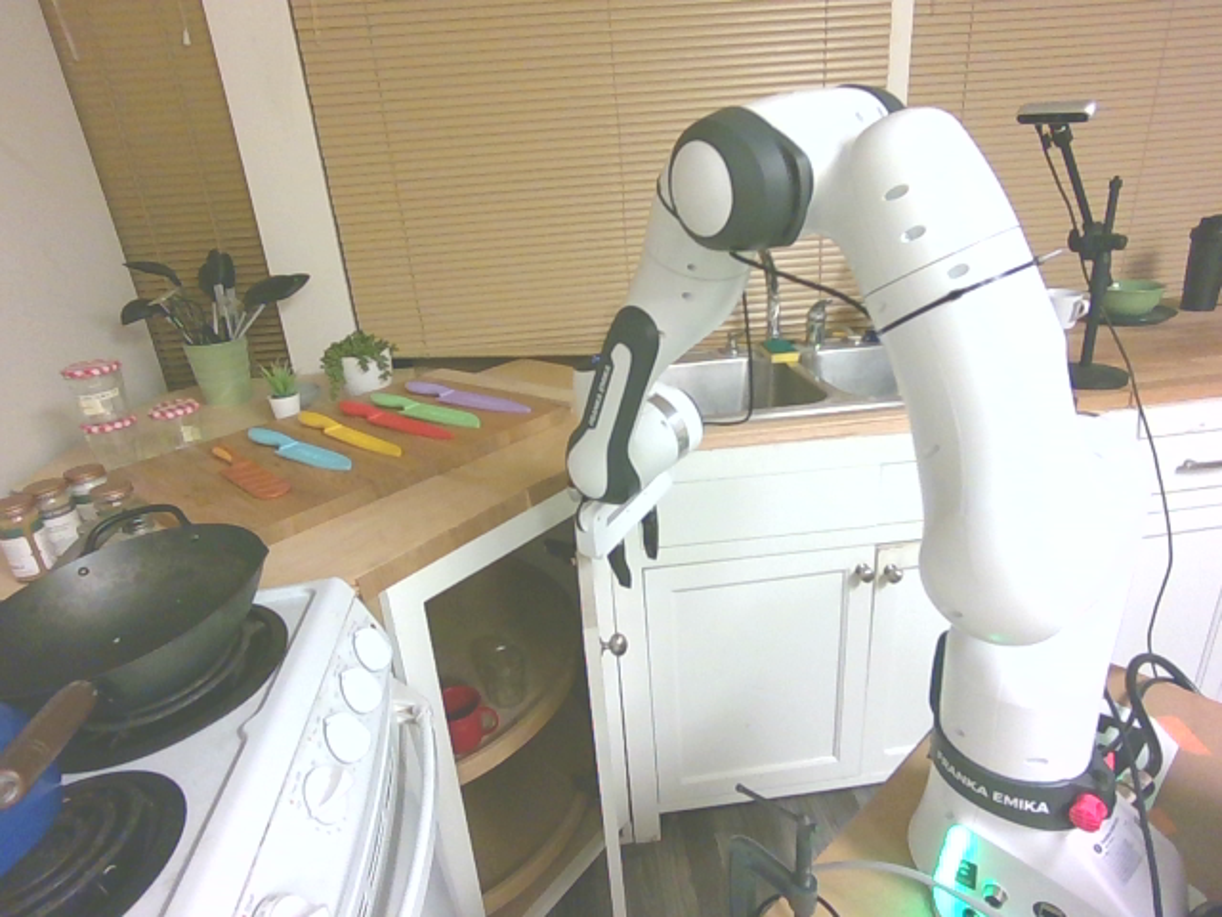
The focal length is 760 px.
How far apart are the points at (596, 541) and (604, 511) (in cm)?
4.2
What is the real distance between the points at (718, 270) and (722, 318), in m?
0.067
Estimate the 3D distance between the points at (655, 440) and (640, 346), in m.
0.156
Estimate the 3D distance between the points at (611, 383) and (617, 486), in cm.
12.6
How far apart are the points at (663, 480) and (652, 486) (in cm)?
2.9
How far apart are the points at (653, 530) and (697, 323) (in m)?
0.450
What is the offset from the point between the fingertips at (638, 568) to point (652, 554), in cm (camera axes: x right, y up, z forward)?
2.1, 1.8, 1.4
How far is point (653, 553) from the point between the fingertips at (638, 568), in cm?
3.3
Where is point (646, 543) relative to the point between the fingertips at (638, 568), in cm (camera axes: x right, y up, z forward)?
1.2, 3.7, 0.7
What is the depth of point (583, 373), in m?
0.935
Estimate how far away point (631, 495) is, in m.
0.865
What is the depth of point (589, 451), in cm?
85.1
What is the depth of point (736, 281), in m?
0.728
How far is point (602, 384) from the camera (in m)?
0.802
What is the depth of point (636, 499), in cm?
106.1
